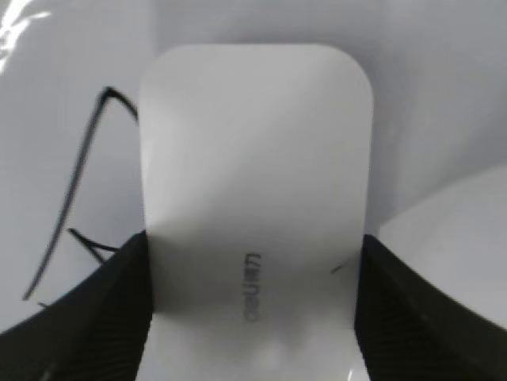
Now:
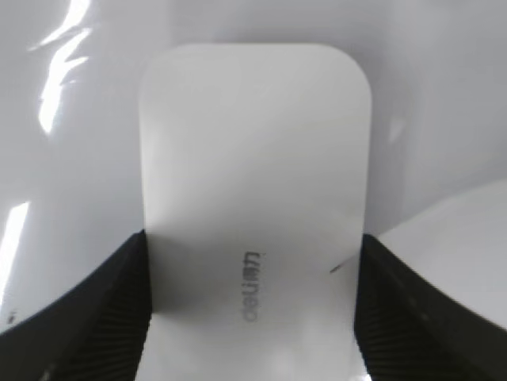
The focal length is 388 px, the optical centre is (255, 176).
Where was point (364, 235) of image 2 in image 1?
on the gripper
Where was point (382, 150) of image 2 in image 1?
[488, 164]
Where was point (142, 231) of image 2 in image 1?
on the gripper
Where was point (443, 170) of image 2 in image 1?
out of view
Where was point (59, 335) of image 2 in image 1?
on the gripper
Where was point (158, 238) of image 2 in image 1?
moved
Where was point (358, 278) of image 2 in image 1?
on the gripper
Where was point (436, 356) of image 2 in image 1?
on the gripper
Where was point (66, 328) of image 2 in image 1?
on the gripper
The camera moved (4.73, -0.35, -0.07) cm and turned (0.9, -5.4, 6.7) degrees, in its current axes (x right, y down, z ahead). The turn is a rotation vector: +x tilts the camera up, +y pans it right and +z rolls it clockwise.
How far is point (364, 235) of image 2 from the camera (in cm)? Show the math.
Match in image 1: it moves with the camera, so can't triangulate
Estimated depth ≈ 11.3 cm
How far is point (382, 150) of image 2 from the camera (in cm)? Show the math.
Match in image 1: (488, 164)
Lens distortion: small
With the camera's turn undone = (488, 164) rotated by (-0.9, 5.4, -6.7) degrees = (538, 138)
Parallax in x = 538 - 382 = 156 px
Pixels from centre = 538 - 255 = 283 px
Depth = (focal length × move right - pixels from centre × move ahead) / parallax = (388 × 4.73 - 283 × (-0.07)) / 156 = (1835.24 - (-19.81)) / 156 = 1855.05 / 156 = 11.9 cm
